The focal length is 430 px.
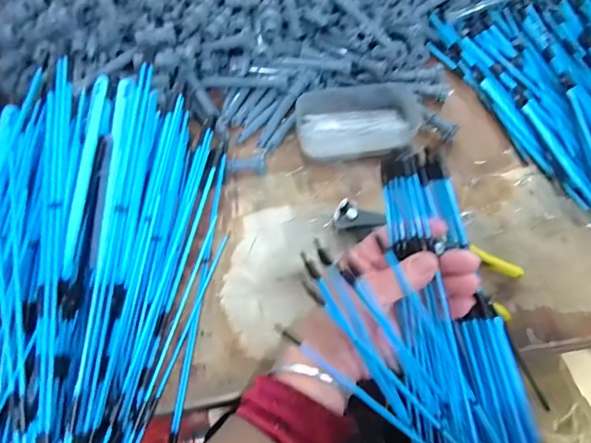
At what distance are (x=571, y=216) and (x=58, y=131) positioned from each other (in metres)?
0.47

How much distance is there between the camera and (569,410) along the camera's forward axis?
60.7cm

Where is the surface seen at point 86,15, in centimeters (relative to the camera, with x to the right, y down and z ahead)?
(-21.3, -21.1, 44.0)

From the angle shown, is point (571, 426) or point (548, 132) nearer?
point (548, 132)

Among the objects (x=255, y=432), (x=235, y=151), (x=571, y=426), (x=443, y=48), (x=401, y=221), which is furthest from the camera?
(x=571, y=426)

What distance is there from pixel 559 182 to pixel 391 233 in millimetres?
226

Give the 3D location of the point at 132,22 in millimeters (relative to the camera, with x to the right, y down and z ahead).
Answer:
(-162, -197, 426)

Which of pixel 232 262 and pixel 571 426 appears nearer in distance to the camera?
pixel 232 262

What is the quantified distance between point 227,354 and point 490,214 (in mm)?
273

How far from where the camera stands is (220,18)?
0.45 meters

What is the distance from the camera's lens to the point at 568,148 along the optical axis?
41.1 cm

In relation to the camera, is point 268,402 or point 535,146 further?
point 535,146

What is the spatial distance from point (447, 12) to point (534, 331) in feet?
1.20

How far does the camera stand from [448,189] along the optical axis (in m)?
0.28

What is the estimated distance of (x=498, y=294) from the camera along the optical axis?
0.36m

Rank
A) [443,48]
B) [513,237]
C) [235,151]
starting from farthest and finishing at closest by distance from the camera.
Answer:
[443,48] > [235,151] > [513,237]

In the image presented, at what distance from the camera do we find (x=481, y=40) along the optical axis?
0.48 metres

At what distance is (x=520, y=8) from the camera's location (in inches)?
19.36

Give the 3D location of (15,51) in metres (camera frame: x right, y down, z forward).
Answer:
(-0.289, -0.176, 0.445)

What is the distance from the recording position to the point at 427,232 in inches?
11.45

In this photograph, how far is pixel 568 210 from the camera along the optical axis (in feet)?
1.36

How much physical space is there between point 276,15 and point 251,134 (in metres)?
0.13
